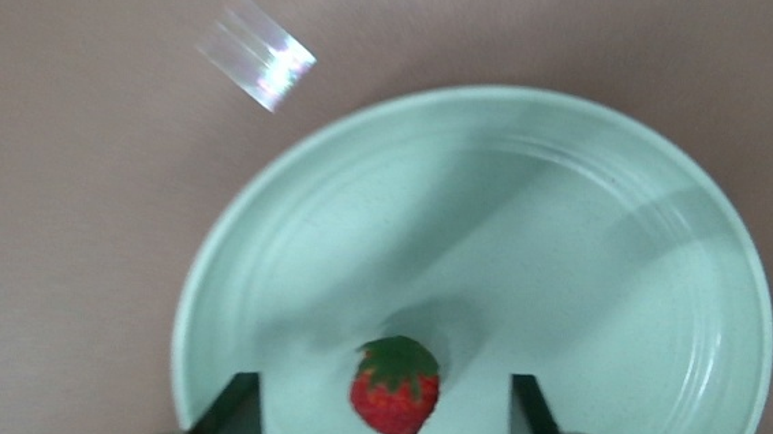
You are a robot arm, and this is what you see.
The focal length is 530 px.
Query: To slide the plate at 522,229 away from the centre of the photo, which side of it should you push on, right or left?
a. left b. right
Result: a.
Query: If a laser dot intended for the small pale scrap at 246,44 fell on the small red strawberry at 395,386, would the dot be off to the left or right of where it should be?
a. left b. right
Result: b.
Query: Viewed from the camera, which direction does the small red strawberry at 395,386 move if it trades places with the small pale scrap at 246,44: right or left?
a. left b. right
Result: a.
